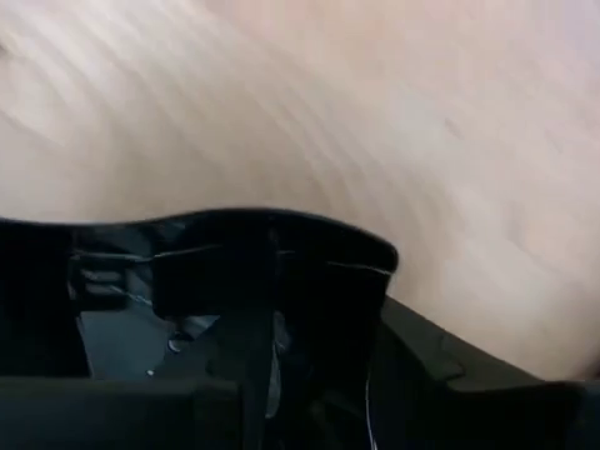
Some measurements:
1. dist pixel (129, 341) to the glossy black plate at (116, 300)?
About 1.3 cm.
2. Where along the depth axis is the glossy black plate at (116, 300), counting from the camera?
About 10.6 cm.
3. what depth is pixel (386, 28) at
About 10.2 cm.
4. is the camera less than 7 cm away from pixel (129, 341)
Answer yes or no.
No.
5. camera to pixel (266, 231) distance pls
About 10.8 cm.
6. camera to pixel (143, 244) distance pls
About 10.4 cm.
